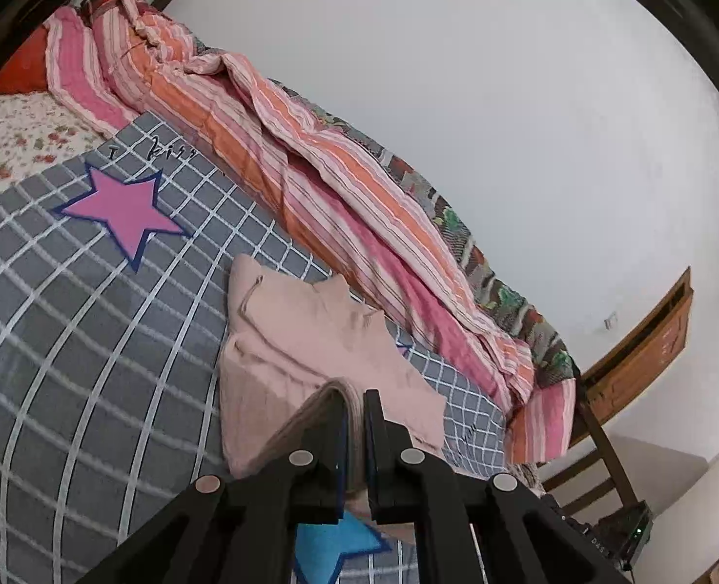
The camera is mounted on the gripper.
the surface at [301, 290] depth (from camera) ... 426 mm
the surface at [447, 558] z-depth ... 37 mm
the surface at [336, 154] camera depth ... 469 mm
